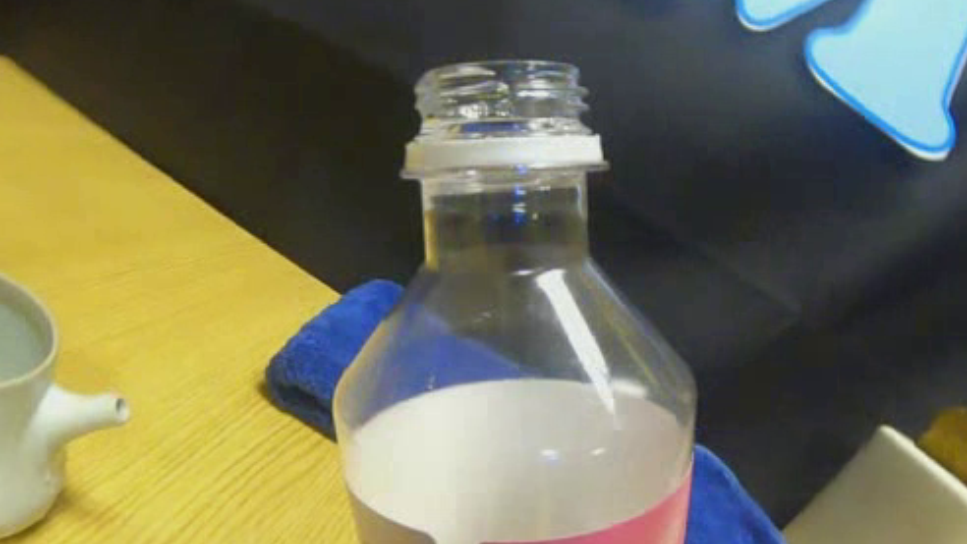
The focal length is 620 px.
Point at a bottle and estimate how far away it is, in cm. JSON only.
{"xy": [513, 393], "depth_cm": 8.6}
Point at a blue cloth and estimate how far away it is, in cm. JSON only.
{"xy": [732, 541], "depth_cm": 35.4}
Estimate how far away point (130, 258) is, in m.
0.35
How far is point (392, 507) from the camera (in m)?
0.09
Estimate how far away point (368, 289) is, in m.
0.42
